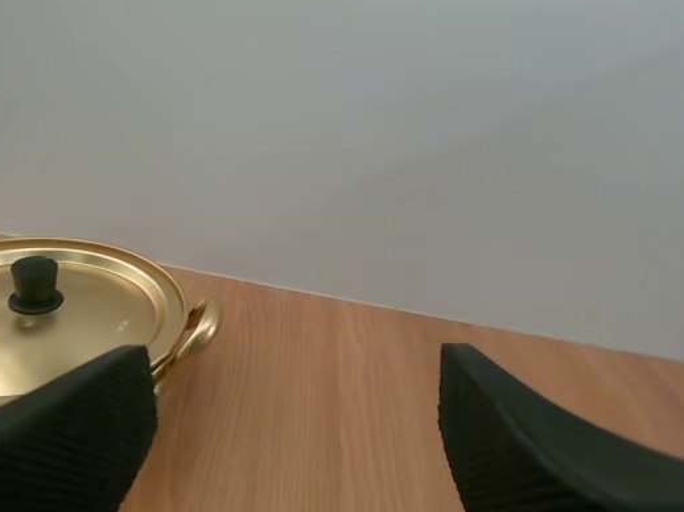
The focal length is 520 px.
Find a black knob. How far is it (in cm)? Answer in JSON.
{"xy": [36, 287], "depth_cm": 26.1}
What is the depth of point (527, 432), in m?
0.073
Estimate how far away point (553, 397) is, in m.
0.450
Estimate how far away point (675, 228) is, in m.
0.506
